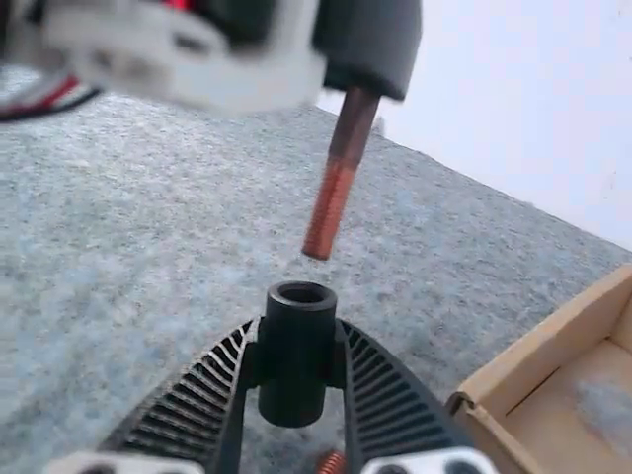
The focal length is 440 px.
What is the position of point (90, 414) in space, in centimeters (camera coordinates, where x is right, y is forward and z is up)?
(-7.3, 13.8, -5.4)

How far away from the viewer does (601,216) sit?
338 mm

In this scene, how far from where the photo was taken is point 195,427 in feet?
0.268

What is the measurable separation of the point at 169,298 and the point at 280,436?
0.255ft

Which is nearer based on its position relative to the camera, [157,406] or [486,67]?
[157,406]

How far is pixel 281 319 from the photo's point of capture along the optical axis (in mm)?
110

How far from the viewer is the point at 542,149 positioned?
35.5cm

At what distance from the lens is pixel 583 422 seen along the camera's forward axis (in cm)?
17.3

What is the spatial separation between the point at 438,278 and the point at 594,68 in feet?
0.687

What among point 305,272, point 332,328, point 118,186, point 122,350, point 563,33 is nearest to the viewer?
point 332,328

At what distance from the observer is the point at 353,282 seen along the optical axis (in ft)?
0.737

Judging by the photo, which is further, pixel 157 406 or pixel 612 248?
pixel 612 248

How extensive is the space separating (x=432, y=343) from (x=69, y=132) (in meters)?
0.274

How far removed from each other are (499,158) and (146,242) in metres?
0.292

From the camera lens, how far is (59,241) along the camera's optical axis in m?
0.205

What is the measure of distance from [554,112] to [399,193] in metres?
0.136

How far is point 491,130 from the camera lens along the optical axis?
377 mm

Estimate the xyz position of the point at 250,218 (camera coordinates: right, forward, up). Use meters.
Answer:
(-0.044, 0.258, 0.011)

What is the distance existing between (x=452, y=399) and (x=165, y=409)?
0.242ft

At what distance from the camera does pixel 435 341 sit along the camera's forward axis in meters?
0.200

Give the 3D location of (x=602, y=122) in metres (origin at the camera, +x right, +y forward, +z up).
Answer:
(0.201, 0.324, 0.083)

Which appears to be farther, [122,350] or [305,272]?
[305,272]

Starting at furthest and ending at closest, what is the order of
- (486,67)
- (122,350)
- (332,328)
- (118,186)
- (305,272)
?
(486,67) > (118,186) > (305,272) > (122,350) > (332,328)
